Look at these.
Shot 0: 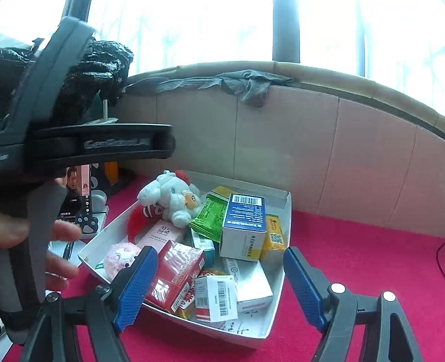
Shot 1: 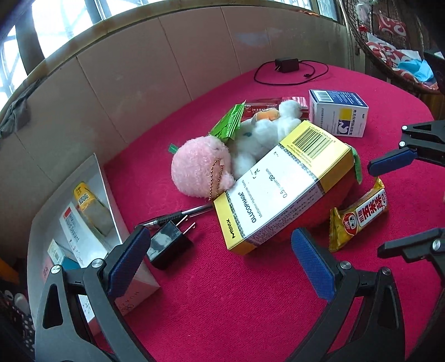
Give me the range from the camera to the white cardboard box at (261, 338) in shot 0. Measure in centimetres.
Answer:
Approx. 12.8 centimeters.
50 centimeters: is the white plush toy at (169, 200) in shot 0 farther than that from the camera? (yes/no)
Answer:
No.
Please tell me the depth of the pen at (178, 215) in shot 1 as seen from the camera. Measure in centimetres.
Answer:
Approx. 17.4 centimeters.
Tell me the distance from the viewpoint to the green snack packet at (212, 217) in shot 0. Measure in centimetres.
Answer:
Approx. 28.0 centimeters.
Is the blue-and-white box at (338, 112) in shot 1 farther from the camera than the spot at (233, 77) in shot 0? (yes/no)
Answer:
No.
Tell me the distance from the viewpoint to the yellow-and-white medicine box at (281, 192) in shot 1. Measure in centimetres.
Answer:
Approx. 11.4 centimeters.
